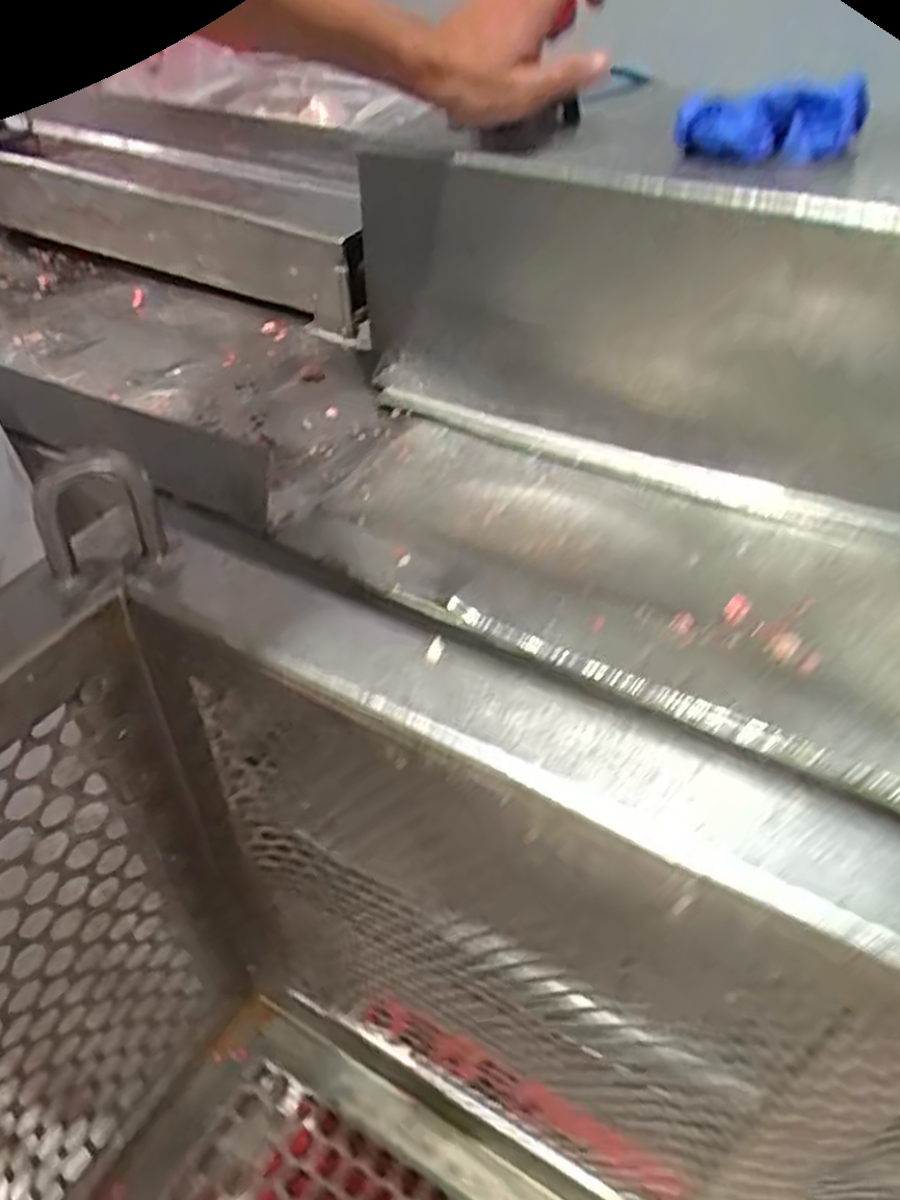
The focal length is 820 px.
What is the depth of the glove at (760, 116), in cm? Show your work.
Edges: (674, 138), (868, 113)
Actual span ~ 13.3 cm
Apparent span = sqrt((868 - 674)**2 + (138 - 113)**2) = 196 px
Distance from the camera = focal length * actual span / apparent span = 820 * 13.3 / 196 = 55.6 cm
